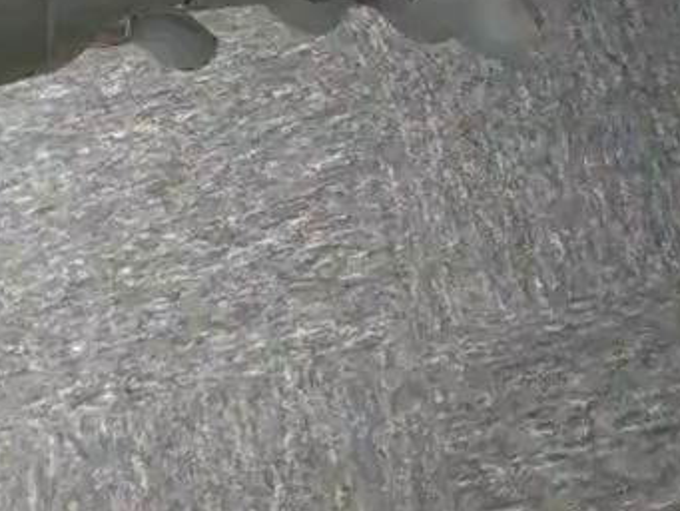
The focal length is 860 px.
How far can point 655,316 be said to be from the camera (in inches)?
22.85

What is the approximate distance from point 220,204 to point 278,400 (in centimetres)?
15.9

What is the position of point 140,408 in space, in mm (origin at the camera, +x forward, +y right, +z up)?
(656, -152, -115)

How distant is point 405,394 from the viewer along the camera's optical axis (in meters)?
0.61

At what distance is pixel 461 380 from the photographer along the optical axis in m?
0.60

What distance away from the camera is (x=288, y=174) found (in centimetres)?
66.4

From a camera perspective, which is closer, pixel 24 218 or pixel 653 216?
pixel 653 216

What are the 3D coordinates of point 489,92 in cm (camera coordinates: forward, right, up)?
(63.9, 11.1, 12.3)

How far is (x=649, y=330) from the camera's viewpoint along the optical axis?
57.9 centimetres

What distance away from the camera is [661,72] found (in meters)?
0.61

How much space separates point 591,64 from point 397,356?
10.05 inches

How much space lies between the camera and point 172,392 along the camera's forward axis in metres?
0.65

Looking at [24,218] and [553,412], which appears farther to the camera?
[24,218]

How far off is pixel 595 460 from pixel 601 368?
59 mm

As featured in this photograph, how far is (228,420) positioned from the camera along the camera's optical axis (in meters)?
0.64

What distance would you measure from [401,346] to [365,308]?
0.124 feet

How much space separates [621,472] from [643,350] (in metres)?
0.08

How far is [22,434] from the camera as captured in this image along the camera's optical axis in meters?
0.68

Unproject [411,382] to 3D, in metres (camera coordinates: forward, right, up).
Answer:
(0.611, 0.049, -0.088)

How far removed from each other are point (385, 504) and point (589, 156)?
28.1 centimetres
